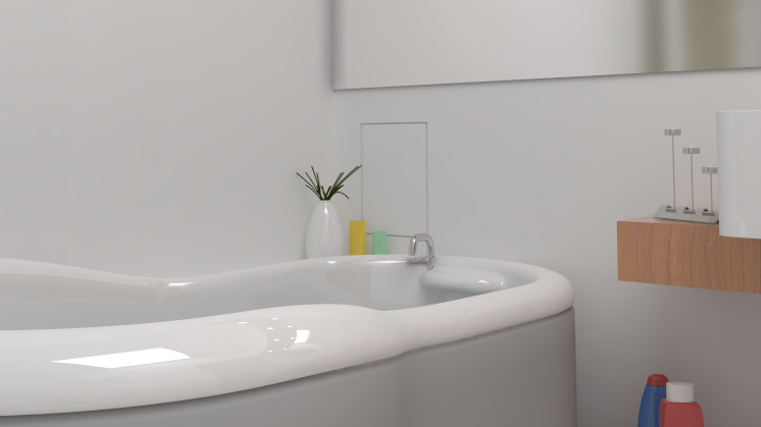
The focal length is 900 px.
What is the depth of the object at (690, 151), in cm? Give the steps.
Edge pixels: (678, 128), (678, 220)
Actual span ≈ 19.4 cm
Span in pixels = 220 − 128 = 92 px
Depth = focal length × actual span ÷ span in pixels = 900 × 19.4 ÷ 92 = 189.8 cm
